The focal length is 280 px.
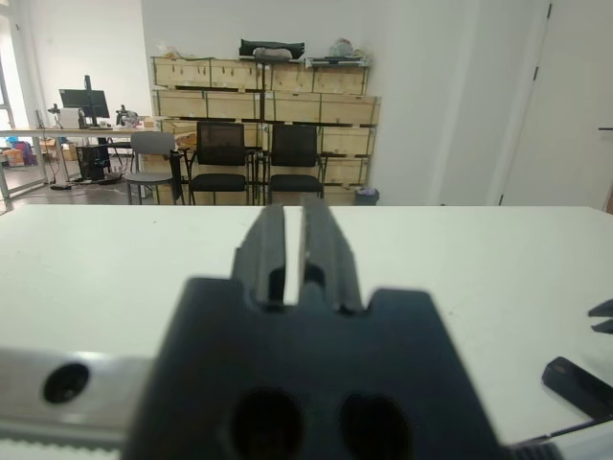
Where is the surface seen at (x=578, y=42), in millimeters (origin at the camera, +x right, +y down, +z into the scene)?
(1742, -1142, 1605)

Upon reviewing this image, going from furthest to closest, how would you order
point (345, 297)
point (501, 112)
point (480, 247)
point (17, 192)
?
1. point (17, 192)
2. point (501, 112)
3. point (480, 247)
4. point (345, 297)

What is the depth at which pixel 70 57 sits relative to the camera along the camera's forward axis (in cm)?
396.7

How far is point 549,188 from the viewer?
1870mm

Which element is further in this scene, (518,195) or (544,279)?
(518,195)

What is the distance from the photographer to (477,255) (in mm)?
458

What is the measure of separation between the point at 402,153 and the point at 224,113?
1.679 m

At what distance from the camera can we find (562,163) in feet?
5.803

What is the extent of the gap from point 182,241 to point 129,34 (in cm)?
473.4

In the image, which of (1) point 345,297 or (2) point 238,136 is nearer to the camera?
(1) point 345,297

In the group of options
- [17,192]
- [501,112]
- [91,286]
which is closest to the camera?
[91,286]

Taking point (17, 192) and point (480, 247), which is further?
point (17, 192)

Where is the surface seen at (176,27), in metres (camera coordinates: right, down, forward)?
(-1.015, -1.835, 2.523)

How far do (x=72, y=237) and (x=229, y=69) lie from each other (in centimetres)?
255.3

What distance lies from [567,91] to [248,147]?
235.1 centimetres

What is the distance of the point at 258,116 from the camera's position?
267.2 cm

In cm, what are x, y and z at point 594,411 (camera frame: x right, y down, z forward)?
(22.7, 13.4, 19.6)

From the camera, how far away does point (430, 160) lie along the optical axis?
2.381 m

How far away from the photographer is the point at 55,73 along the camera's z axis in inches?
159.35

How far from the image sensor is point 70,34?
3.883 meters

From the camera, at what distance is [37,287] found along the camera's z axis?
1.152 feet

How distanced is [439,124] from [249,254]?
2.659m

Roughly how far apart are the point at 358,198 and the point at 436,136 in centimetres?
80.0
